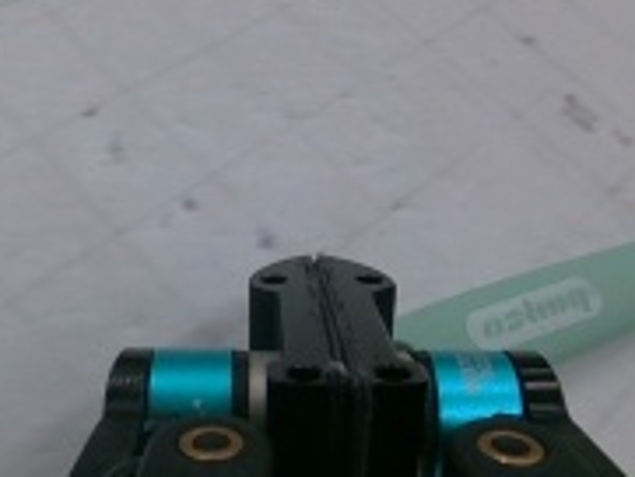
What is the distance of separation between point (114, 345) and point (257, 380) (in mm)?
49

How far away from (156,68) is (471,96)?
6.2 cm

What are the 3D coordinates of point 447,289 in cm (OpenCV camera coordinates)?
(2.1, 0.9, 12.9)

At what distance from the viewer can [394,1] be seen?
0.551ft

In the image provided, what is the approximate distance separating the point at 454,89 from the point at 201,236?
6.3 centimetres

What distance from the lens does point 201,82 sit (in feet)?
0.47

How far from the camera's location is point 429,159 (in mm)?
145

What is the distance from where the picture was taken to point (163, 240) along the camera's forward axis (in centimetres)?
12.2

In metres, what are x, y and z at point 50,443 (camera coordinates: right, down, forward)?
(-0.037, 0.028, 0.100)

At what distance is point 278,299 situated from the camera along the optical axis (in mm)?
80

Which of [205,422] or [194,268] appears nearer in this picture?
[205,422]

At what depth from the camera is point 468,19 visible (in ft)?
0.56

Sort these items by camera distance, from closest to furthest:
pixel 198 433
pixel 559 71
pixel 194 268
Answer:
pixel 198 433 → pixel 194 268 → pixel 559 71

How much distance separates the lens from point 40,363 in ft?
0.35

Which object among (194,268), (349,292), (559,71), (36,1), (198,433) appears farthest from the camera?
(559,71)

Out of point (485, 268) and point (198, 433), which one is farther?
point (485, 268)

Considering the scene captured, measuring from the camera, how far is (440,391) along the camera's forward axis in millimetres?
74

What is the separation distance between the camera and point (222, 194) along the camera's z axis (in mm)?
130

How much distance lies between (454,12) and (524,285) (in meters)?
0.07

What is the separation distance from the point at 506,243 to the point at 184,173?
0.189ft

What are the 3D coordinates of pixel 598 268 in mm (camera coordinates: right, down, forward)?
(48, 5, 136)

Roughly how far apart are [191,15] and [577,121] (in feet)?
0.26

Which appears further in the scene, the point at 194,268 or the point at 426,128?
the point at 426,128
